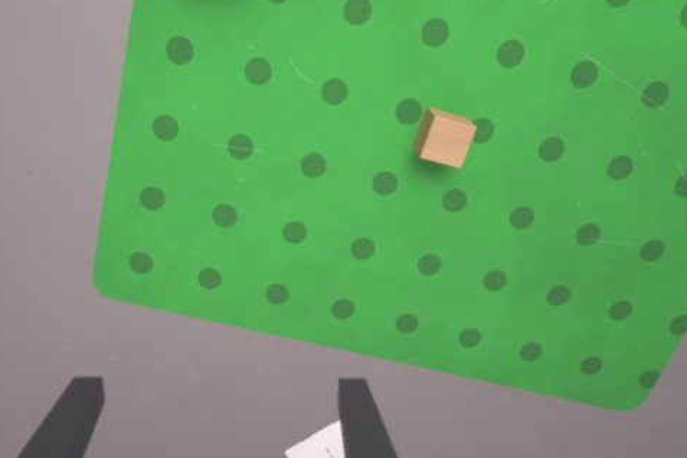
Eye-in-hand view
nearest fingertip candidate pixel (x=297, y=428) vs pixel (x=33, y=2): pixel (x=33, y=2)
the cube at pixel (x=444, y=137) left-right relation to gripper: right
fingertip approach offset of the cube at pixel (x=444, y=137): 0.25 m
